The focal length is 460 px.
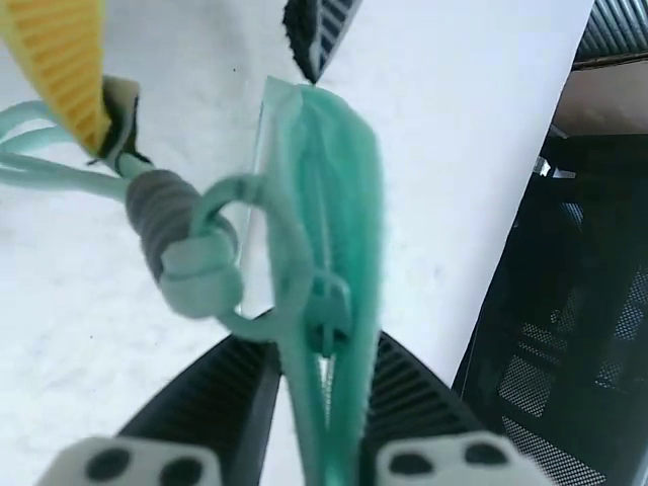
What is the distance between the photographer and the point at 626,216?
535 mm

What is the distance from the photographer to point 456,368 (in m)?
0.539

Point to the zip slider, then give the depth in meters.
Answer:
[329,304], 0.101 meters

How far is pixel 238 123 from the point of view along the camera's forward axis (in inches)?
10.86

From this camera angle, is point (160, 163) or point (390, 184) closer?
point (160, 163)

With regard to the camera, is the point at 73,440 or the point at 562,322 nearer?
the point at 73,440

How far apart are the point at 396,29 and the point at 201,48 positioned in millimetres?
156

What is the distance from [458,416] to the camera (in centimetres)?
8.7

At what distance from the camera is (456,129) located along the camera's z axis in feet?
1.371

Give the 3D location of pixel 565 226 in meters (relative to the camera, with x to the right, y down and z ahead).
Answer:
(0.301, -0.022, 0.601)

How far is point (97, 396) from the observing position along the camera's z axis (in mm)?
266

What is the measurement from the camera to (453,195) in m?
0.443

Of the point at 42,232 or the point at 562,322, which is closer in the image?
the point at 42,232

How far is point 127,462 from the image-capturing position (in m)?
0.071

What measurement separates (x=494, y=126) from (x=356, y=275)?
1.331 ft

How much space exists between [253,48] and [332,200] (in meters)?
0.199

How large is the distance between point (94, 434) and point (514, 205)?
46.0 cm

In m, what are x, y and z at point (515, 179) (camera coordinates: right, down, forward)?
(0.202, -0.071, 0.513)
